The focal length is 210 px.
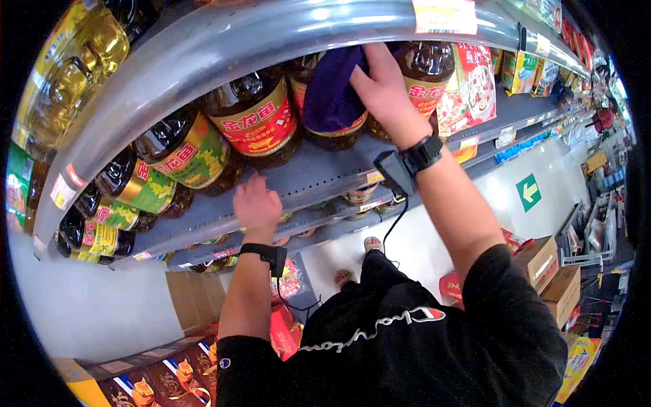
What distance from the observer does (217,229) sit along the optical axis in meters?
0.476

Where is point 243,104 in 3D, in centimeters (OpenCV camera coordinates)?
(-12.3, -13.6, 27.6)

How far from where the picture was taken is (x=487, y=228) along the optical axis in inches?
8.68

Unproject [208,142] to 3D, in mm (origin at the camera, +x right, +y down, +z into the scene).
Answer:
(-209, -94, 325)

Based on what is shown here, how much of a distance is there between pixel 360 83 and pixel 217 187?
40.6cm

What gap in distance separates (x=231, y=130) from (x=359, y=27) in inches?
10.37

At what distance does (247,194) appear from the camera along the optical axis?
42.1cm

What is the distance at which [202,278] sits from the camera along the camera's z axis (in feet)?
3.780

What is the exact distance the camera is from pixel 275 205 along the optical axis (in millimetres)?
422

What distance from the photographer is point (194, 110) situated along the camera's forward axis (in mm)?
268

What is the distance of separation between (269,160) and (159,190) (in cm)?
27.0

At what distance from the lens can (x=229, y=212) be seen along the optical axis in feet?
1.534

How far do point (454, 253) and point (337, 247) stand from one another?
1.100m

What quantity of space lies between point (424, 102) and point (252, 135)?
1.019 ft

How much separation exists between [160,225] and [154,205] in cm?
15.1

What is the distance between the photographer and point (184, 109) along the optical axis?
0.261 metres

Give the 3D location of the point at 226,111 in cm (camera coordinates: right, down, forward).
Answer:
(-15.2, -12.9, 27.8)

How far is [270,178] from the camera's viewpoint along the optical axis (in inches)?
18.56
